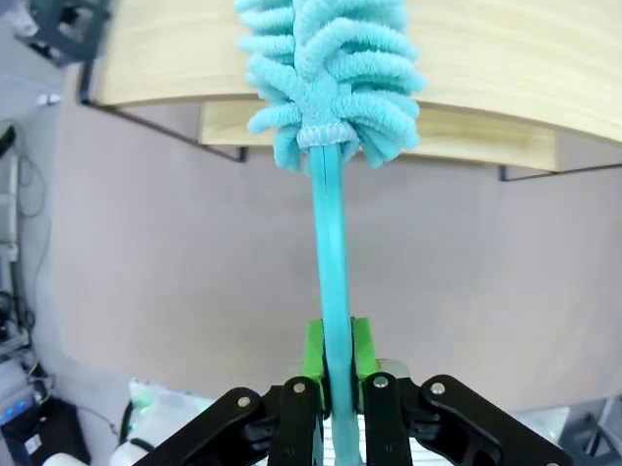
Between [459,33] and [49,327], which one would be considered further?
[49,327]

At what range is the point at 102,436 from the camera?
1596 millimetres

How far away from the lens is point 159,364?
570mm

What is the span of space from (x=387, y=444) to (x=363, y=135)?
0.099 meters

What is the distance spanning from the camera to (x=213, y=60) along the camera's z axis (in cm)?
17.9

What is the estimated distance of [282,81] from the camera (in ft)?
0.370

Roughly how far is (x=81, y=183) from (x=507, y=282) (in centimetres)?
75.5

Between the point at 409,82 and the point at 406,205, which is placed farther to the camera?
the point at 406,205

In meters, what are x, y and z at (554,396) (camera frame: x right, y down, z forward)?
(0.456, 0.306, 0.507)

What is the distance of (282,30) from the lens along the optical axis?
0.397ft

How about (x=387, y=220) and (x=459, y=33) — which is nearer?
(x=459, y=33)

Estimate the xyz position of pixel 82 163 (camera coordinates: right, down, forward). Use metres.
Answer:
(-0.421, -0.129, 0.556)

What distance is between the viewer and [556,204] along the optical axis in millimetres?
487

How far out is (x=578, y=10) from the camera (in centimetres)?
15.4

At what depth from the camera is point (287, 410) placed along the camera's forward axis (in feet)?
0.309

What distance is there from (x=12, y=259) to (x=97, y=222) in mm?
1617

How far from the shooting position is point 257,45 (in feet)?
0.389

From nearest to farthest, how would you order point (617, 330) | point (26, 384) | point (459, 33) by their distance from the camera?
point (459, 33), point (617, 330), point (26, 384)

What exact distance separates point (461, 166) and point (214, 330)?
466mm

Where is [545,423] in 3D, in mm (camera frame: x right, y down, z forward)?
(563, 456, 637)

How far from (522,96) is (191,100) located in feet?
0.620

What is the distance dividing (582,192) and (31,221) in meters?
2.278

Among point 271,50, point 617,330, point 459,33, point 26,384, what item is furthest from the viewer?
point 26,384
